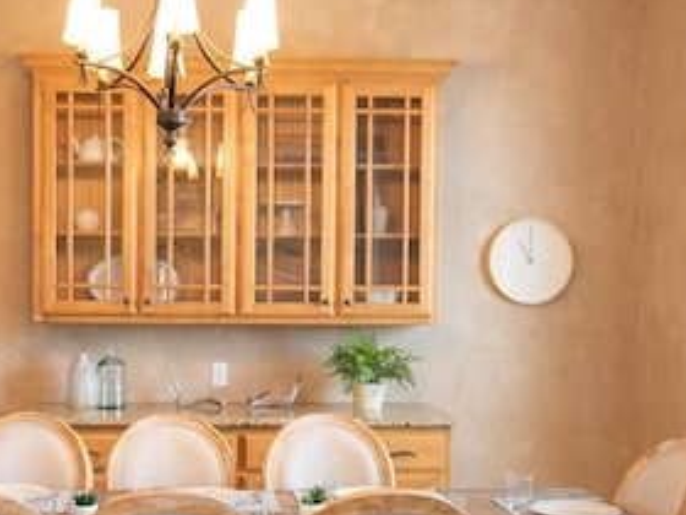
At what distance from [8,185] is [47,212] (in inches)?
15.5

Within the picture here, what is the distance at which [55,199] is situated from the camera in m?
4.37

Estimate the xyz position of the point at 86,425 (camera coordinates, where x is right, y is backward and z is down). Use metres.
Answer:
(-1.04, -4.08, 0.68)

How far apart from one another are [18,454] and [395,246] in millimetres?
1918

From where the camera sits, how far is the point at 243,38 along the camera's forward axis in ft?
9.59

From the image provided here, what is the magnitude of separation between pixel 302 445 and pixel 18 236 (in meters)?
1.83

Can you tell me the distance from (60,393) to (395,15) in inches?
90.6

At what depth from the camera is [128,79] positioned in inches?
117

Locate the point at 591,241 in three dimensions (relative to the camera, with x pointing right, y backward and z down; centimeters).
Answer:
(114, -501, -6)

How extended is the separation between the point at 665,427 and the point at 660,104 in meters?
1.43

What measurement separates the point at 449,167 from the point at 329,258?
2.62 ft

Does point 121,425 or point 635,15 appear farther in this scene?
point 635,15

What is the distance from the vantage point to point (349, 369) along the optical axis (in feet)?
14.7

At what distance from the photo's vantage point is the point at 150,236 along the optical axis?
4406mm

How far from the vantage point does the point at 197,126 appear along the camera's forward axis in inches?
177

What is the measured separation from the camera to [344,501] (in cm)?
234

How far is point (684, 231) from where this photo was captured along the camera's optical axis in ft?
15.1

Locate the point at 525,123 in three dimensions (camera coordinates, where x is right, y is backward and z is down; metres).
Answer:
(0.82, -4.98, -0.60)

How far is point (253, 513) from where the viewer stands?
9.54 ft

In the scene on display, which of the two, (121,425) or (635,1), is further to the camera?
(635,1)
